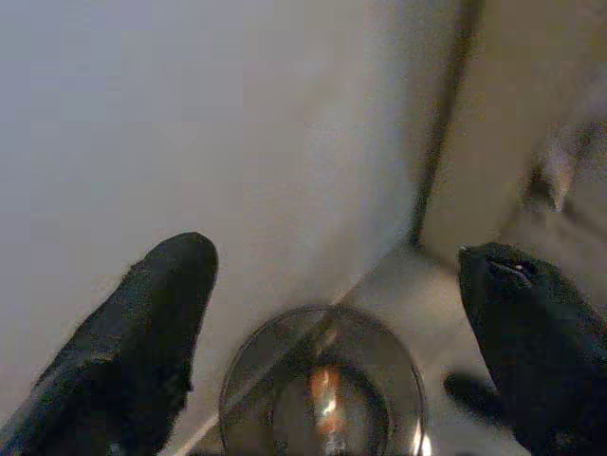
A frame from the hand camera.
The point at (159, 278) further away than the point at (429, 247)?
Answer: no
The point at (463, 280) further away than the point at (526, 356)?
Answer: yes
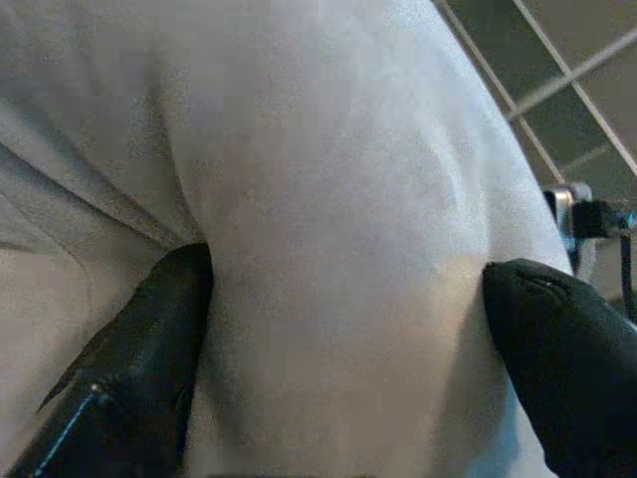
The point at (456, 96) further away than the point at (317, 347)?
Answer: yes
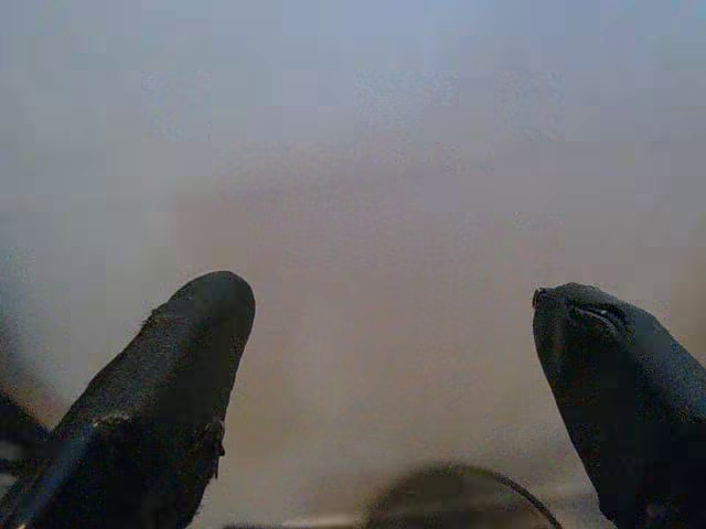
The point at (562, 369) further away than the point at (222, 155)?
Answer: no
